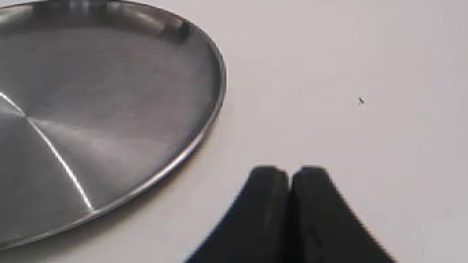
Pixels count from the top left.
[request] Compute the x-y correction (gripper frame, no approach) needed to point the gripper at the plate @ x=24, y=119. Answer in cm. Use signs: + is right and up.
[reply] -15.5, -10.2
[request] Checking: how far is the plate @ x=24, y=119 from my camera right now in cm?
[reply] 41.1
